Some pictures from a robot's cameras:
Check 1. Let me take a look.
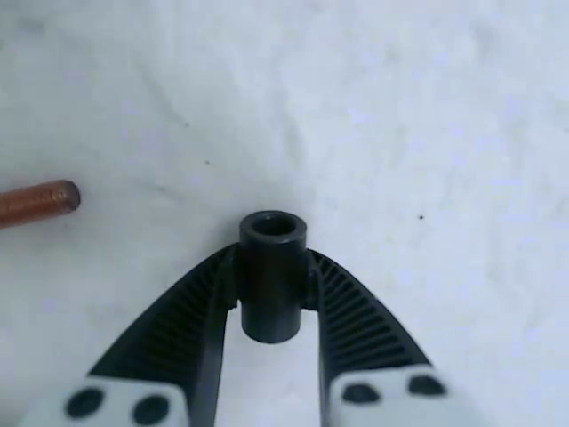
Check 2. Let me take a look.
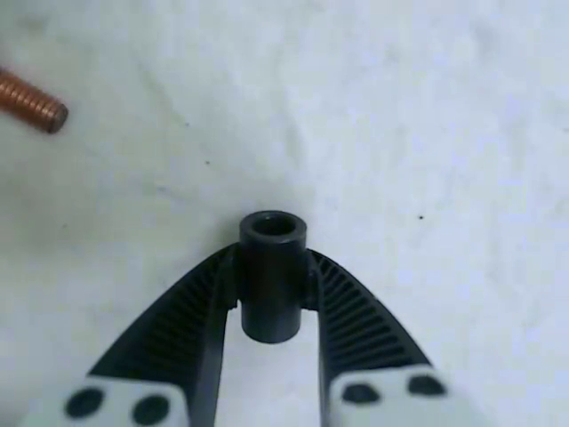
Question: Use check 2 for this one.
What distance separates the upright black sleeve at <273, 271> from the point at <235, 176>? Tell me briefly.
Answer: approx 3 centimeters

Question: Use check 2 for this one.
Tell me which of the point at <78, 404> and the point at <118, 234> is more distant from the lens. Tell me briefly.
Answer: The point at <118, 234>, I'd say.

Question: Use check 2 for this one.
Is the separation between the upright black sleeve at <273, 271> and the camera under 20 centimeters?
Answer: Yes.

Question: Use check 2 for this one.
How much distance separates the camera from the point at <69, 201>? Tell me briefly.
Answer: 12 centimeters or so.

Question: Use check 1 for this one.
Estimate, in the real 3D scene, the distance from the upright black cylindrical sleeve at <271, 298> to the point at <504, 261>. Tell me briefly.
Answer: 8 centimeters or so.

